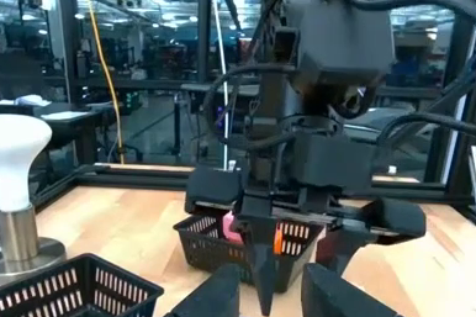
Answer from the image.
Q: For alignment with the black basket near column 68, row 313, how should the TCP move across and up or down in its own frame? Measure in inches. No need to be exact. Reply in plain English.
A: To center the black basket near column 68, row 313 on the tool axis, the gripper moves 7in to the left and 7in down.
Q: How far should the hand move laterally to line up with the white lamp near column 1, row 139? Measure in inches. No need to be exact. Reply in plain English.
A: The side-to-side move that centers the gripper on the white lamp near column 1, row 139 is 10in to the left.
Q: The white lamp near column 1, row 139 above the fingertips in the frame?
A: Yes.
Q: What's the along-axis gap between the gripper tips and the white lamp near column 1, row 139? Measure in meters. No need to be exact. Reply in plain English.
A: Only counting the approach direction, the white lamp near column 1, row 139 is forward of the fingertip plane by 0.30m.
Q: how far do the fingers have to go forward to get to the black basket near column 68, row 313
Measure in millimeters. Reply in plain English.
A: The fingertips would come level with the black basket near column 68, row 313 after a forward move of 233mm.
